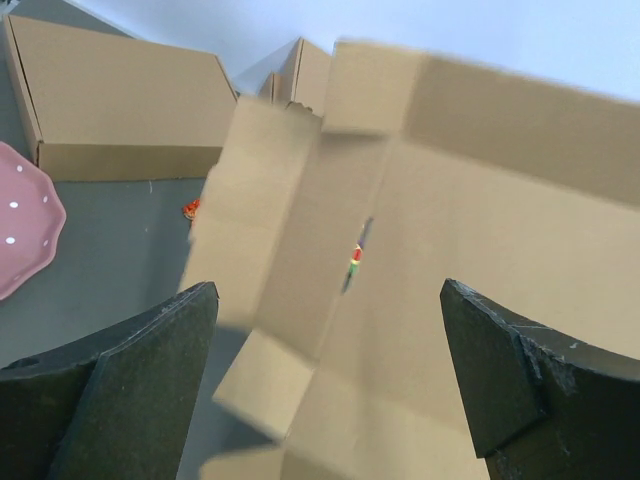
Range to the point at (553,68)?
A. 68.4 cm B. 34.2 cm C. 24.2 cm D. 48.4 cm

A. 68.4 cm

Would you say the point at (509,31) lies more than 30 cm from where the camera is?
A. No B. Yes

B. Yes

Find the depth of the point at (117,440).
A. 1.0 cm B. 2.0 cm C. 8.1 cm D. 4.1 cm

C. 8.1 cm

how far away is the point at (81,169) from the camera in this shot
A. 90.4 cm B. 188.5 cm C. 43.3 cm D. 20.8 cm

C. 43.3 cm

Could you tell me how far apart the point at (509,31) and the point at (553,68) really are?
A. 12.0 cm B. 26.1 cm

A. 12.0 cm

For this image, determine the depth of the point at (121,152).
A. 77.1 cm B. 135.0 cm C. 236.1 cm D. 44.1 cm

D. 44.1 cm

